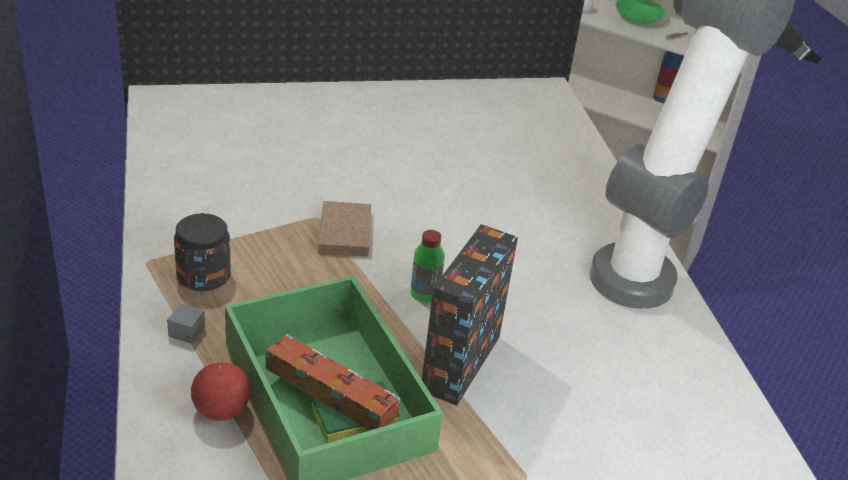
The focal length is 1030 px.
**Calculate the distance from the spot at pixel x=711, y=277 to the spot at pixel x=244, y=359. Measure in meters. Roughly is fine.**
1.9 m

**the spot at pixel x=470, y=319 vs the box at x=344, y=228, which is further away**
the box at x=344, y=228

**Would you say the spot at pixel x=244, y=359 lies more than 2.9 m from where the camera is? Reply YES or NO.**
NO

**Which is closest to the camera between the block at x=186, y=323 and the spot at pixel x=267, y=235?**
the block at x=186, y=323

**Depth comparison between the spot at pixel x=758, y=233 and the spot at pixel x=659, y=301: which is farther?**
the spot at pixel x=758, y=233

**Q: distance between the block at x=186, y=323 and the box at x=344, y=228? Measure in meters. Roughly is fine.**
0.3 m

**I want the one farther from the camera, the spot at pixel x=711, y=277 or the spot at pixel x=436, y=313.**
the spot at pixel x=711, y=277

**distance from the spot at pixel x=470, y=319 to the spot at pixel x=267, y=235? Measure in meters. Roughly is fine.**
0.5 m

